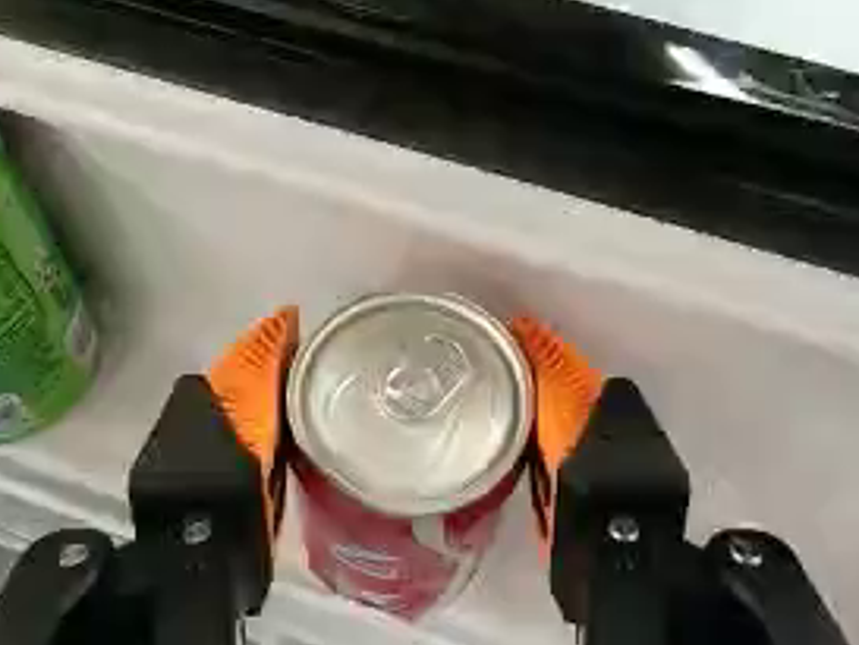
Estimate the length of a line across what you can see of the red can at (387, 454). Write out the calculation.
Physical size ≈ 4.5 cm
Opposite edges: (303, 454), (520, 454)
Size in the image = 520 - 303 = 217 px
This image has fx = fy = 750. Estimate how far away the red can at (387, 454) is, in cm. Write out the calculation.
Distance from the camera = focal length × physical size / size in the image = 750 × 4.5 / 217 = 15.6 cm
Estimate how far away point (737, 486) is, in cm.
21.0
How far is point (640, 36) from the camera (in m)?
0.131
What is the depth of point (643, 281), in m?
0.148
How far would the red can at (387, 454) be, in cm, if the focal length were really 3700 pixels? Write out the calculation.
Distance from the camera = focal length × physical size / size in the image = 3700 × 4.5 / 217 = 76.7 cm
